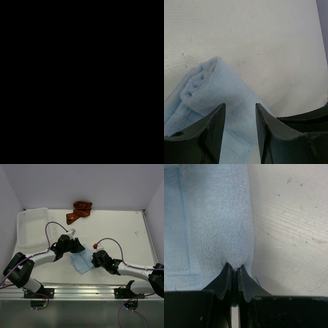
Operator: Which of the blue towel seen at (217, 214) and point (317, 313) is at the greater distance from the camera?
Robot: the blue towel seen at (217, 214)
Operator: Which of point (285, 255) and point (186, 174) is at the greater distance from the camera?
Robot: point (285, 255)
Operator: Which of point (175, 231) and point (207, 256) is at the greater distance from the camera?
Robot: point (175, 231)
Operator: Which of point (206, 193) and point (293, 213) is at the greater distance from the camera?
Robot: point (293, 213)
